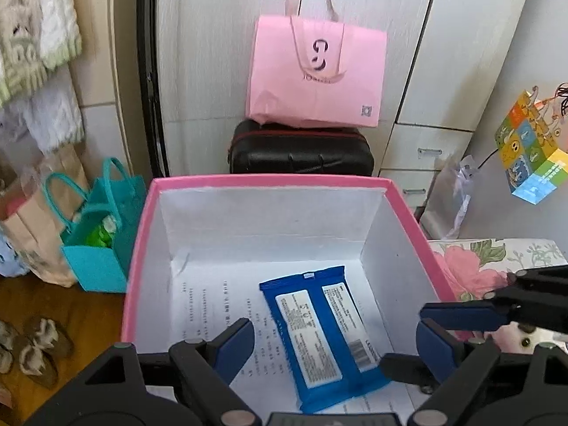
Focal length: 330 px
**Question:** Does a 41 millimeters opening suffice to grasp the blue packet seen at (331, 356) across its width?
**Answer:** No

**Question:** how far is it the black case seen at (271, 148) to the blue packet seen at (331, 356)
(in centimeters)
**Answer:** 58.9 centimeters

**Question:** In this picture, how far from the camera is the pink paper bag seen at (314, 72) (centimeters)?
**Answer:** 68.3 centimeters

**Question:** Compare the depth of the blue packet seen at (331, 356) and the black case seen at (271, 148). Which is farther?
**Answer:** The black case

